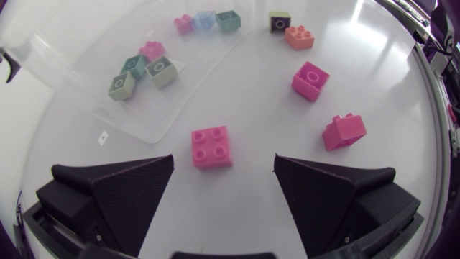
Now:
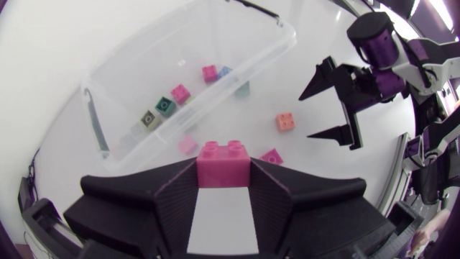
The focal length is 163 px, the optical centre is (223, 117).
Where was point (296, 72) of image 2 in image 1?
[283, 5]
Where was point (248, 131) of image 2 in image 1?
[255, 58]
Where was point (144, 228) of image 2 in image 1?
on the gripper
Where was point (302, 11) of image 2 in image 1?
out of view
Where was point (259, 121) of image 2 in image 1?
[265, 45]
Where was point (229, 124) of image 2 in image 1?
[225, 59]
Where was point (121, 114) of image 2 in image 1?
[84, 107]
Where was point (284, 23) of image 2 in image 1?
out of view
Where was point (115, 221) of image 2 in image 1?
on the gripper
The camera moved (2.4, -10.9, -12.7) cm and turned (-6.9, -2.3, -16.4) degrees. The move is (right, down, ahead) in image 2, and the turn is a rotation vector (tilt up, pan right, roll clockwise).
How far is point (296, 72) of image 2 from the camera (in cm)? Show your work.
Same point in image 1: (283, 5)
Lens distortion: too large to triangulate
Depth ~ 36.1 cm
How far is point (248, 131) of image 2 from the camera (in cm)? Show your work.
Same point in image 1: (255, 58)
Lens distortion: small
With the camera's turn undone = (255, 58) rotated by (6.9, 2.3, 16.4) degrees = (283, 48)
Parallax in y = 48 - 131 = -83 px
Pixels from centre = 48 - 117 = -69 px
Depth = (focal length * move down - pixels from centre * move ahead) / parallax = (163 * (-10.9) - (-69) * (-12.7)) / (-83) = (-1776.7 - 876.3) / (-83) = -2653 / (-83) = 32.0 cm
